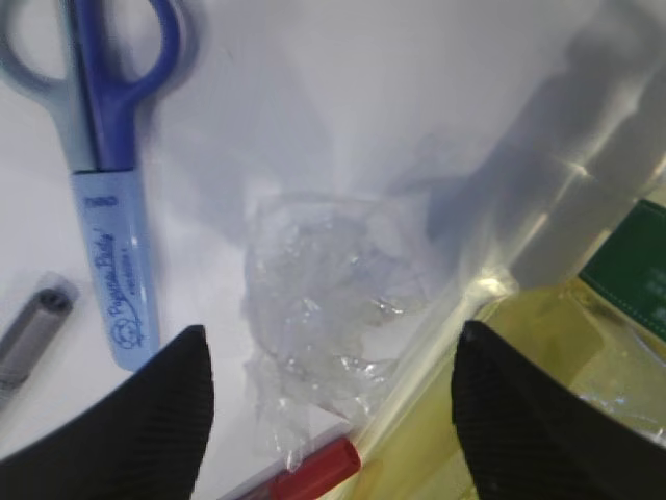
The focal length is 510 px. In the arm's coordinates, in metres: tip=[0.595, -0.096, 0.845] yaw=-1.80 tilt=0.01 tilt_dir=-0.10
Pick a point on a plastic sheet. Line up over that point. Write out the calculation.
Plastic sheet: at (324, 302)
Spot straight below the gripper: (327, 250)
Gap right in the image ≈ -0.001 m
Gap up in the image ≈ -0.018 m
Image right, in the arm's axes = (cos(yaw), sin(yaw)) = (cos(-1.80), sin(-1.80)) = (-0.227, -0.974)
Image up, in the arm's axes = (-sin(yaw), cos(yaw)) = (0.974, -0.227)
Move = gap right * image right + gap up * image up = -0.001 * (-0.227, -0.974) + (-0.018) * (0.974, -0.227) = (-0.017, 0.005) m
Goal = tip + move = (0.595, -0.096) + (-0.017, 0.005) = (0.578, -0.091) m
Length of the move = sqrt((-0.017)^2 + 0.005^2) = 0.018 m
Lined up before the move (within 0.02 m)? 0.018 < 0.02, so yes
